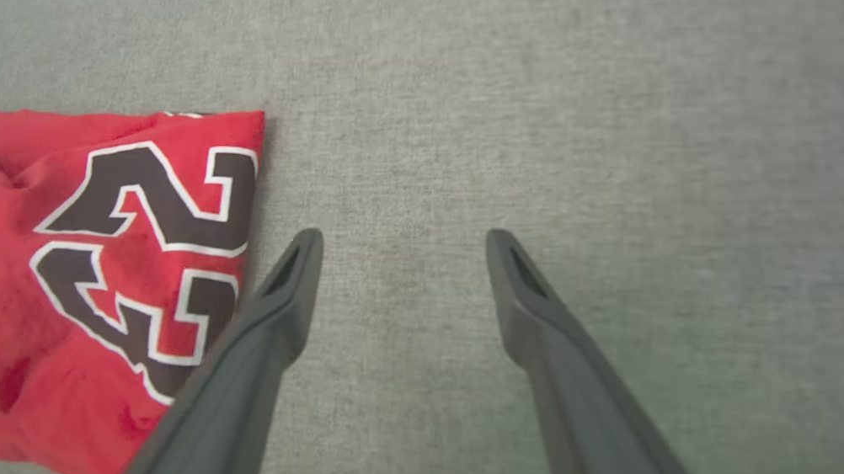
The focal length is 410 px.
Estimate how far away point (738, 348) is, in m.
0.11
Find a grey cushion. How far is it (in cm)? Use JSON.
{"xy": [634, 88], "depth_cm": 12.9}
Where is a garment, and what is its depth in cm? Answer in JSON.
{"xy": [54, 223], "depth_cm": 14.7}
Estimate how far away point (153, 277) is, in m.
0.13
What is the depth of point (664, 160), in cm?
12.2
